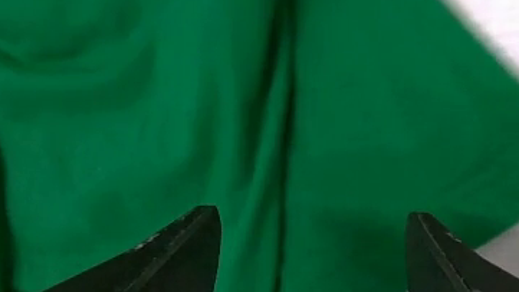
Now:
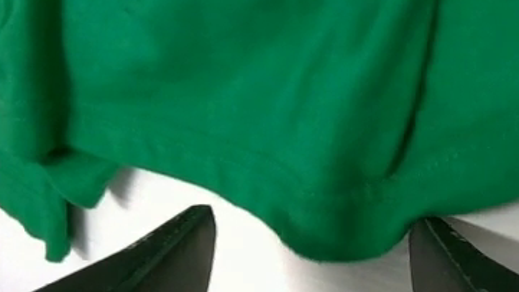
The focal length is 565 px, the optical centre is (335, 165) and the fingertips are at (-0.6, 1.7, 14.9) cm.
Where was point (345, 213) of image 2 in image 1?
out of view
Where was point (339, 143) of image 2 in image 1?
out of view
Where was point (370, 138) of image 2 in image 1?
[250, 289]
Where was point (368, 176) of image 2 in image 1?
out of view
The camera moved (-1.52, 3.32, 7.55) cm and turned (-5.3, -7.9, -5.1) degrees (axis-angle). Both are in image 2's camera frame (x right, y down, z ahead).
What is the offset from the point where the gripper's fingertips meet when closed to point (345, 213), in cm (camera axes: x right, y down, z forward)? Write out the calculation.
In image 1: out of view, so can't triangulate
Depth ≈ 16.6 cm
Right of the camera = (x - centre x) · depth / focal length = (345 - 335) · 16.6 / 565 = 0.3 cm
Down from the camera = (y - centre y) · depth / focal length = (213 - 165) · 16.6 / 565 = 1.4 cm
Offset = (right, down, depth) - fingertips = (0.3, 1.4, 16.6) - (-0.6, 1.7, 14.9) = (0.9, -0.3, 1.7) cm
If I closed now, would that point be between the fingertips? maybe
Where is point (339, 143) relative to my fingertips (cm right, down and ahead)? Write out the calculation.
In image 1: out of view, so can't triangulate
Depth ≈ 16.1 cm
Right of the camera = (x - centre x) · depth / focal length = (339 - 335) · 16.1 / 565 = 0.1 cm
Down from the camera = (y - centre y) · depth / focal length = (143 - 165) · 16.1 / 565 = -0.6 cm
Offset = (right, down, depth) - fingertips = (0.1, -0.6, 16.1) - (-0.6, 1.7, 14.9) = (0.7, -2.3, 1.2) cm
If I closed now, would that point be between the fingertips? no
